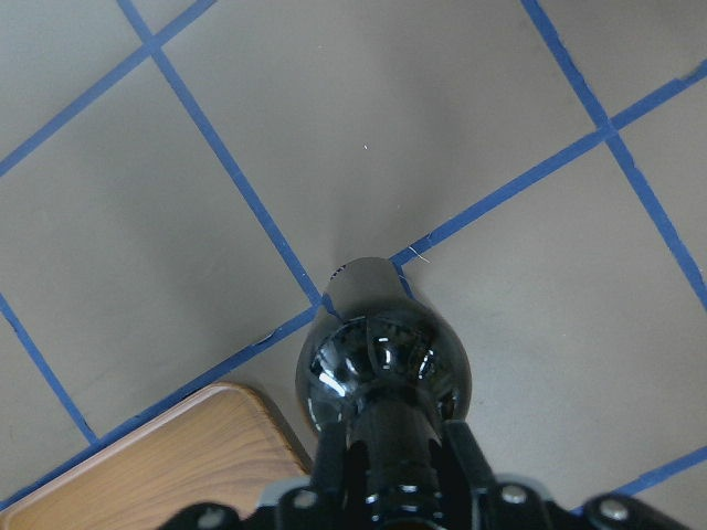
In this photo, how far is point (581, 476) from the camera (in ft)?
1.27

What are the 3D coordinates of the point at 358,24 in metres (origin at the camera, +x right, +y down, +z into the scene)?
(-0.001, -0.170, 0.365)

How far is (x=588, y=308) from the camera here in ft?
1.21

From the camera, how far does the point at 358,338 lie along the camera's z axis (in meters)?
0.20

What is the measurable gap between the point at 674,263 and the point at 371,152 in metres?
0.23

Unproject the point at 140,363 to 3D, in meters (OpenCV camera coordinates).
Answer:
(-0.184, 0.086, 0.429)

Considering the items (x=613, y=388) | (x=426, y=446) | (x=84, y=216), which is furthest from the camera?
(x=84, y=216)

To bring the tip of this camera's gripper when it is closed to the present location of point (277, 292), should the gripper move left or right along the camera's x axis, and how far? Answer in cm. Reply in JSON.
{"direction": "left", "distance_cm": 7.6}

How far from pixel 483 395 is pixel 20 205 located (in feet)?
1.34

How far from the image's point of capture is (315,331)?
0.22 metres

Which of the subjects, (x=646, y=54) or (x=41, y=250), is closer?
(x=646, y=54)

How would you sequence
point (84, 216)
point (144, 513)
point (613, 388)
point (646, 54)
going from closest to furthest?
point (646, 54)
point (613, 388)
point (84, 216)
point (144, 513)

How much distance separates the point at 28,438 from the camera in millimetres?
456

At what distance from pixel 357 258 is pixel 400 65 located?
5.65 inches

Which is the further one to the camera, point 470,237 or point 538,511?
point 470,237

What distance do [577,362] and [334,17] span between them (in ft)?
1.01

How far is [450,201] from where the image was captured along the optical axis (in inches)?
14.67

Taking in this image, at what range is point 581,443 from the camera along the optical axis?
38.3 centimetres

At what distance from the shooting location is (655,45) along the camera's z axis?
33.8 centimetres

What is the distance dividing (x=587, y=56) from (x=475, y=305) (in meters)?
0.19

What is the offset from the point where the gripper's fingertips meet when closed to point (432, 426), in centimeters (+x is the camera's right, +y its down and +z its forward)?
(1.2, -0.9, -0.2)

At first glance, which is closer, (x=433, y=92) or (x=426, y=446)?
(x=426, y=446)

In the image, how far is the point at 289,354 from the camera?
16.05 inches

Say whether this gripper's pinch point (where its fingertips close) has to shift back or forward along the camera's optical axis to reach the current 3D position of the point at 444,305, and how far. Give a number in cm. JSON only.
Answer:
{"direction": "forward", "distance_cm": 22.4}

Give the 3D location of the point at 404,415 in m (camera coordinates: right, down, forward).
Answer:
(0.014, 0.047, 0.155)

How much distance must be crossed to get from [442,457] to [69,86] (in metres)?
0.42

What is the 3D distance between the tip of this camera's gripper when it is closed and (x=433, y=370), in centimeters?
4.5
